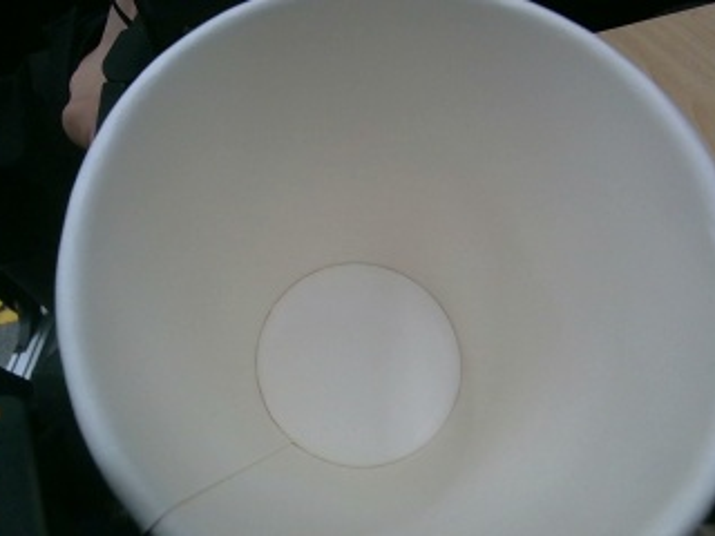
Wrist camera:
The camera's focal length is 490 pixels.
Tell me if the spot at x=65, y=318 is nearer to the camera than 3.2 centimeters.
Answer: nope
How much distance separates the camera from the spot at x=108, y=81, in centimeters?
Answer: 15.0 centimeters
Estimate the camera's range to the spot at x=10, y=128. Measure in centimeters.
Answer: 25.6 centimeters
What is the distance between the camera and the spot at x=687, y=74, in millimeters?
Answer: 382 millimeters
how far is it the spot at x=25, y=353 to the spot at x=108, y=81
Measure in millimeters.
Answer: 1136 millimeters
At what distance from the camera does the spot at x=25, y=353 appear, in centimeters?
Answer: 104.0 centimeters
